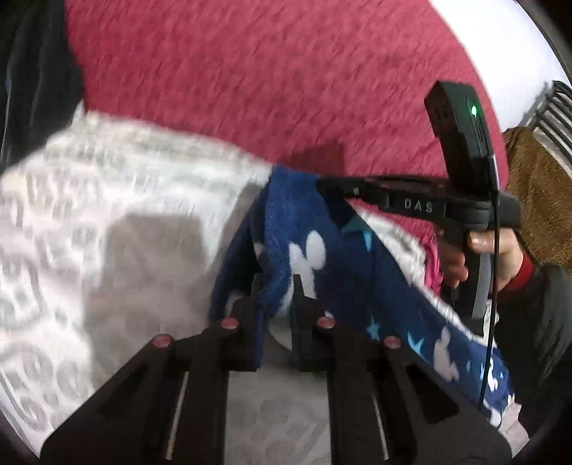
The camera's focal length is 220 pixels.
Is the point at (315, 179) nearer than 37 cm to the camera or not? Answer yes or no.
Yes
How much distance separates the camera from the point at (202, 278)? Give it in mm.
Roughly 175 mm.
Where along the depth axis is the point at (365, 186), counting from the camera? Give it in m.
I'd estimate 0.188 m.
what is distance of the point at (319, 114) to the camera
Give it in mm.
Its depth is about 265 mm.
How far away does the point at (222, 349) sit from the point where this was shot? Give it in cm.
6.8 cm or so.
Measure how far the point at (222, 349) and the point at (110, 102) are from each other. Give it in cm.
Around 32.1 cm, point to point.
